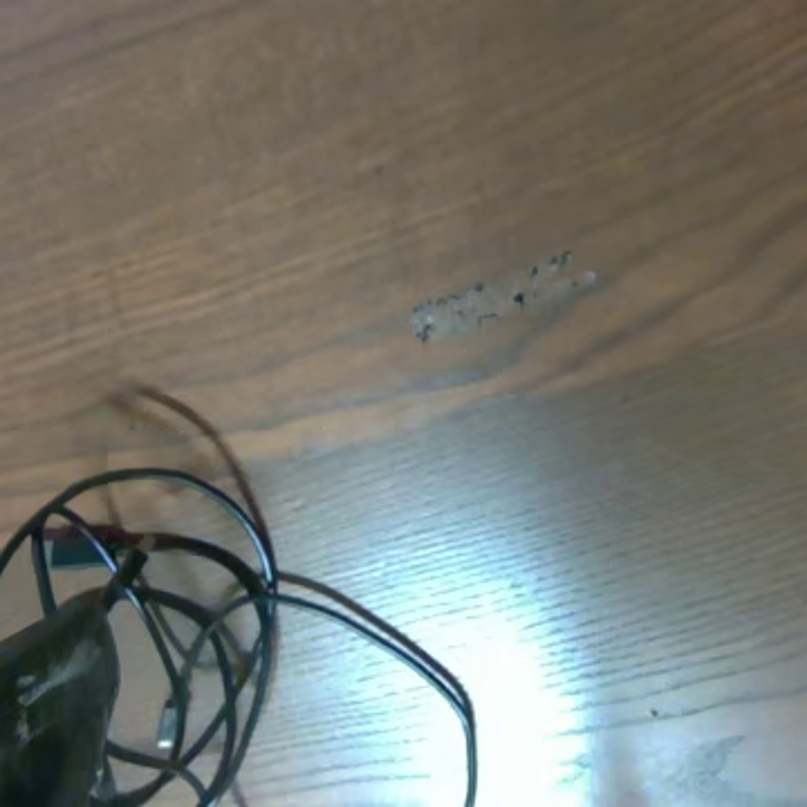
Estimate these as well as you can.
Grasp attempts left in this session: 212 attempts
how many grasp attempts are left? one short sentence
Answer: There are 212 attempts left.
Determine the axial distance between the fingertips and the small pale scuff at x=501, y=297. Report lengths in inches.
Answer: 9.1 inches
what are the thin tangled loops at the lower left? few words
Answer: tangled cables
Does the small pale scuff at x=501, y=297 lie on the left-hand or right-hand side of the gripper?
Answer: Right
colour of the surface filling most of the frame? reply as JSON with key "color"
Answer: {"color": "brown"}
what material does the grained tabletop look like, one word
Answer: Wood
